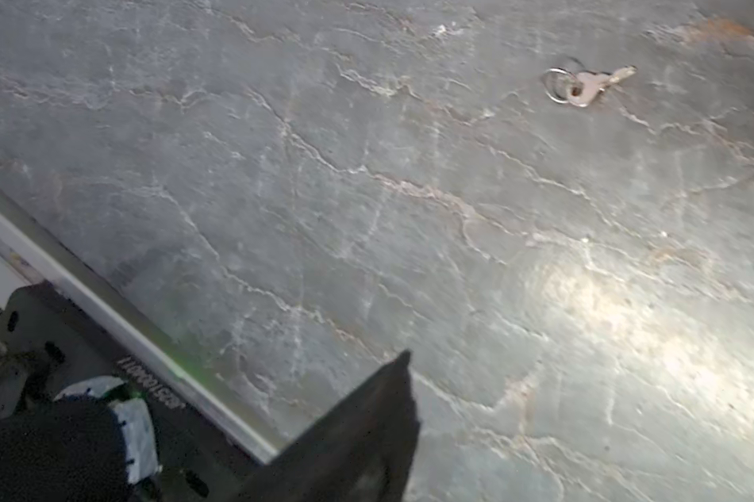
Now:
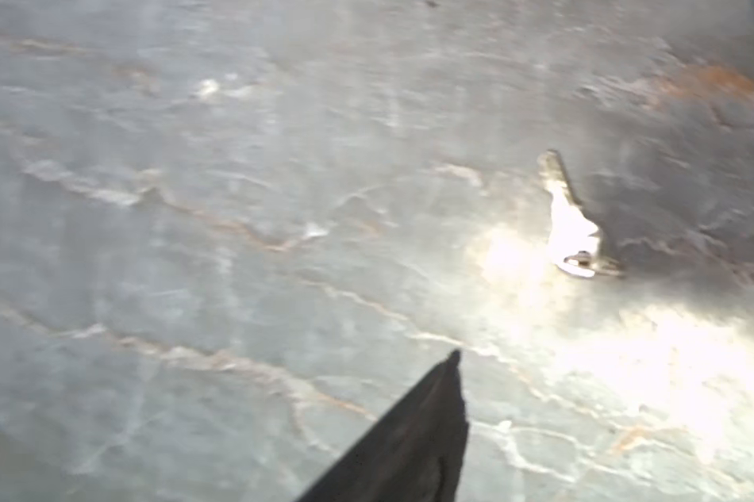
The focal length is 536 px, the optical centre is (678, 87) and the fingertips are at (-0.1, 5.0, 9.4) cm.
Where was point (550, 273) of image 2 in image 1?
[618, 143]
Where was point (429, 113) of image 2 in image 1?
[558, 45]
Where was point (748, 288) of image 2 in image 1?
[739, 157]
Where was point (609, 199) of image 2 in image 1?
[657, 98]
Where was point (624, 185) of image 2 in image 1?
[666, 90]
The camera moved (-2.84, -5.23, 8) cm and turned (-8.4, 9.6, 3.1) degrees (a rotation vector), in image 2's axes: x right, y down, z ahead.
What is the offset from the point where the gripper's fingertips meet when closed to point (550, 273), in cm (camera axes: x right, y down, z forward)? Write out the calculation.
Match in image 1: (618, 143)
Lens distortion: small
With the camera's turn undone = (618, 143) rotated by (8.4, -9.6, -3.1) degrees = (526, 70)
Shift in y = 70 - 273 = -203 px
Pixels from centre = 70 - 87 = -17 px
Depth = (focal length * move down - pixels from centre * move ahead) / shift = (536 * (-5.23) - (-17) * 8) / (-203) = (-2803.28 - (-136)) / (-203) = -2667.28 / (-203) = 13.1 cm
Right of the camera ≈ -3.1 cm
Down from the camera ≈ 4.3 cm
From the fingertips = (right, down, depth) - fingertips = (-3.1, 4.3, 13.1) - (-0.1, 5.0, 9.4) = (-3.0, -0.7, 3.7) cm
Would the fingertips close on that exact spot? no
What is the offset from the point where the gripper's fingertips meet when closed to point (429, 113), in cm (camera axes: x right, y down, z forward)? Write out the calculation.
Match in image 1: (558, 45)
Lens distortion: small
With the camera's turn undone = (558, 45) rotated by (8.4, -9.6, -3.1) degrees = (450, -31)
Shift in y = -31 - 113 = -144 px
Pixels from centre = -31 - 87 = -118 px
Depth = (focal length * move down - pixels from centre * move ahead) / shift = (536 * (-5.23) - (-118) * 8) / (-144) = (-2803.28 - (-944)) / (-144) = -1859.28 / (-144) = 12.9 cm
Right of the camera = (x - centre x) * depth / focal length = (429 - 678) * 12.9 / 536 = -6.0 cm
Down from the camera = (y - centre y) * depth / focal length = (113 - 87) * 12.9 / 536 = 0.6 cm
From the fingertips = (right, down, depth) - fingertips = (-6.0, 0.6, 12.9) - (-0.1, 5.0, 9.4) = (-5.9, -4.4, 3.5) cm
Would the fingertips close on that exact spot? no
